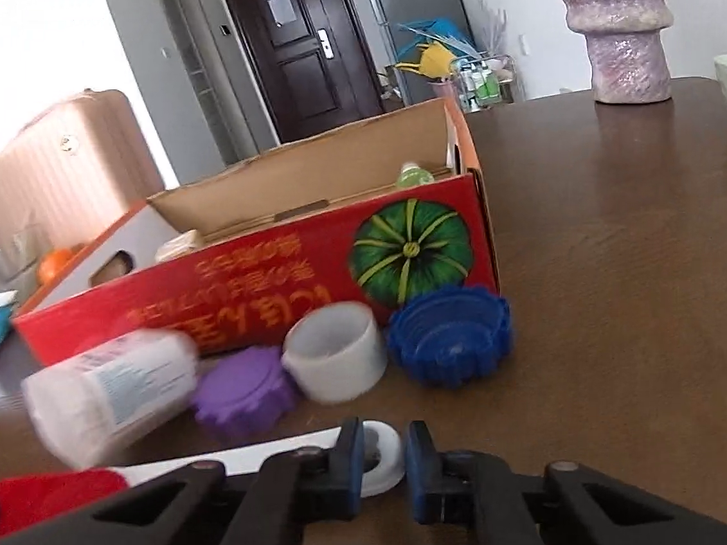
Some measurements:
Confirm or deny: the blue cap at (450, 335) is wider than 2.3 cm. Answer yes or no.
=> Yes
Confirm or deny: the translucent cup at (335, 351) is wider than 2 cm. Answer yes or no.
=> Yes
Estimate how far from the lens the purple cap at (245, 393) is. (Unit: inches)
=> The purple cap at (245, 393) sits about 8.3 in away.
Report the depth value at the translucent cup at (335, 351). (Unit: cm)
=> The depth is 21.3 cm.
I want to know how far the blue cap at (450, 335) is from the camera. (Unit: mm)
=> About 195 mm.
